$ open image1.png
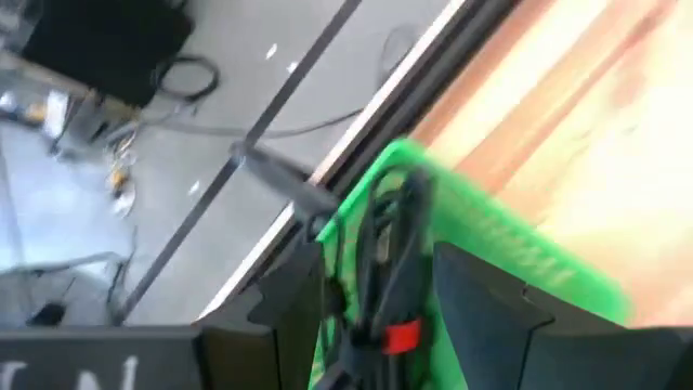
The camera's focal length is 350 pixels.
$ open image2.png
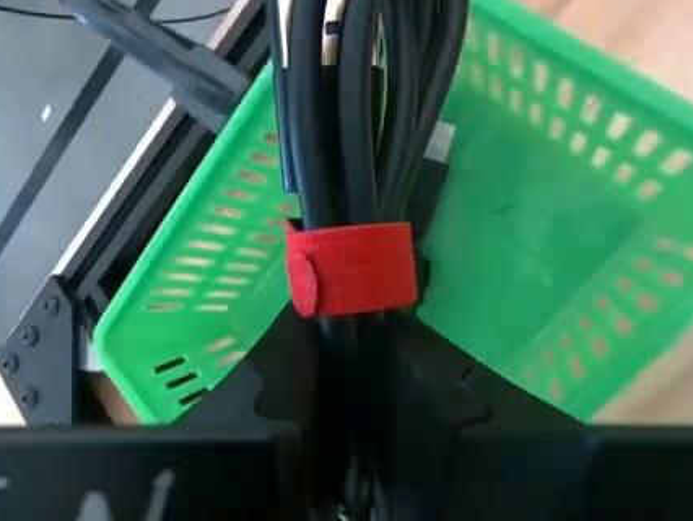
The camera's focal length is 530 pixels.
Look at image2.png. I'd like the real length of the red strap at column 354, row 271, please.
0.021 m
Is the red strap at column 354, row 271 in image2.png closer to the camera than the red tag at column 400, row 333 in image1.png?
Yes
